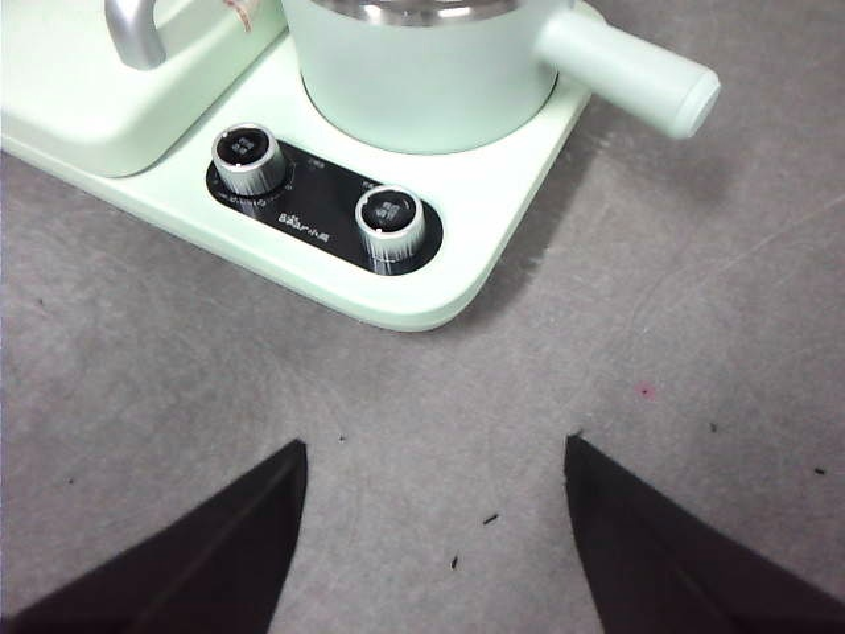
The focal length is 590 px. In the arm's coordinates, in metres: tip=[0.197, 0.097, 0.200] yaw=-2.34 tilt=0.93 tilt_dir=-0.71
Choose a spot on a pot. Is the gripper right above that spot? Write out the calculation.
Pot: at (412, 75)
Going straight down, the gripper lands at: (461, 587)
Offset right in the picture ≈ -0.016 m
Offset up in the picture ≈ 0.203 m
Picture right, in the arm's axes = (cos(yaw), sin(yaw)) = (cos(-2.34), sin(-2.34)) = (-0.696, -0.718)
Picture up, in the arm's axes = (-sin(yaw), cos(yaw)) = (0.718, -0.696)
Move = offset right × picture right + offset up × picture up = -0.016 × (-0.696, -0.718) + 0.203 × (0.718, -0.696) = (0.157, -0.130) m
Goal = tip + move = (0.197, 0.097) + (0.157, -0.130) = (0.354, -0.033) m
Length of the move = √(0.157² + (-0.130)²) = 0.204 m
Lined up (within 0.02 m)? 0.204 ≥ 0.02, so no
